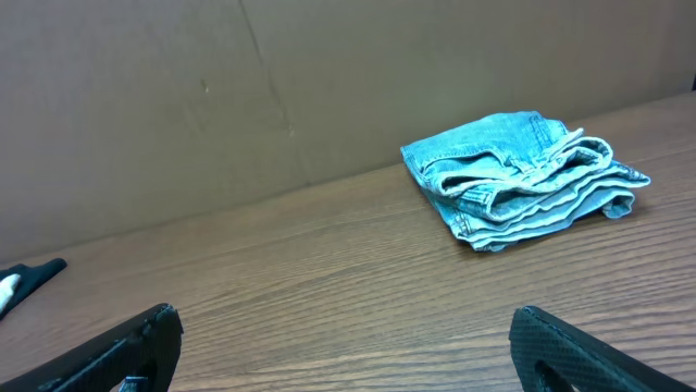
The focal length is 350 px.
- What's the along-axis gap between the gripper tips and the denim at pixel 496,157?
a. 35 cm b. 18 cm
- a
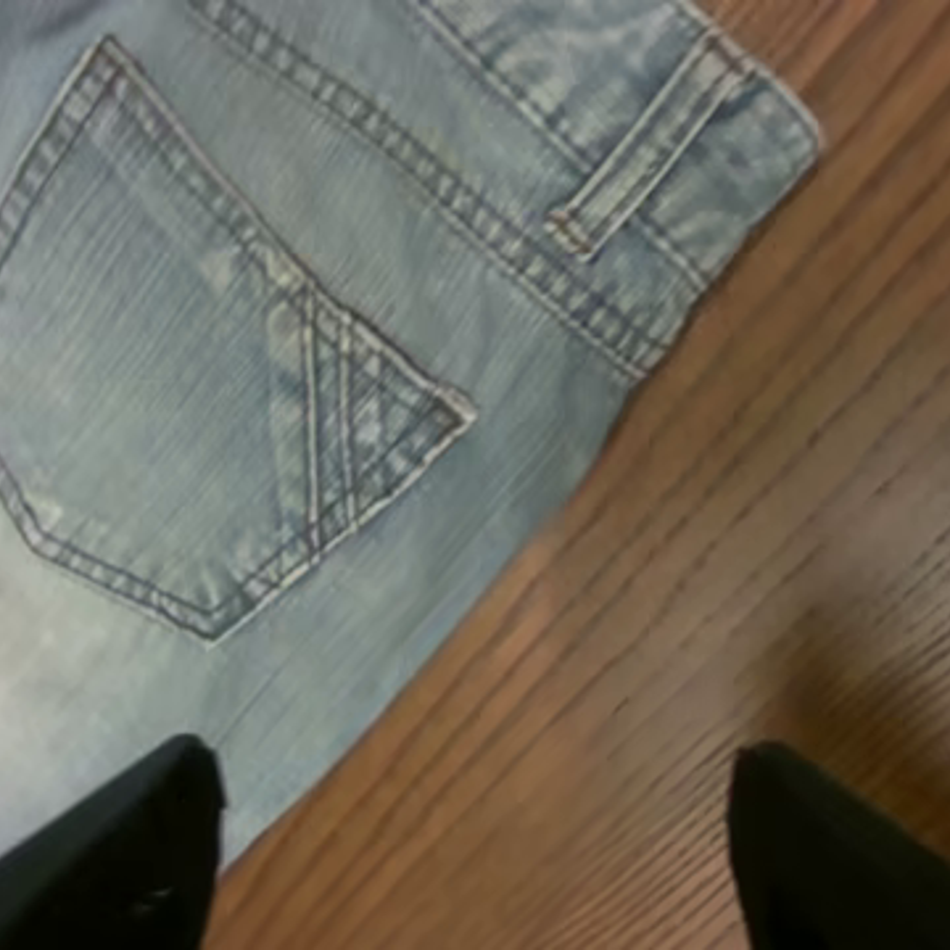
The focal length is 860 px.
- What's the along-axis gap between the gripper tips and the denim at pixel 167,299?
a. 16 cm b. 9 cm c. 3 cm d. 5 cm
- a
